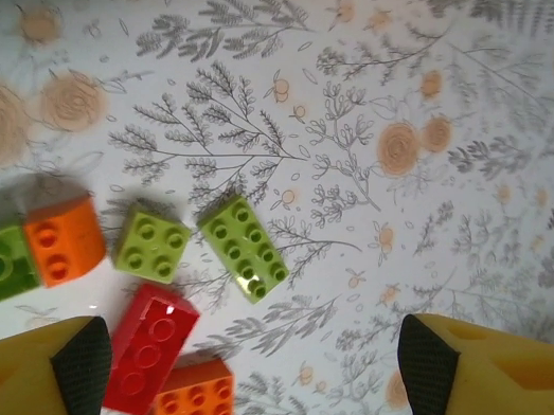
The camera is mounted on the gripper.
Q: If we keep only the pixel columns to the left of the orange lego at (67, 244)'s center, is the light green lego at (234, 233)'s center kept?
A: no
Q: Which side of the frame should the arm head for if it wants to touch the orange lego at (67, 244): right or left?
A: left
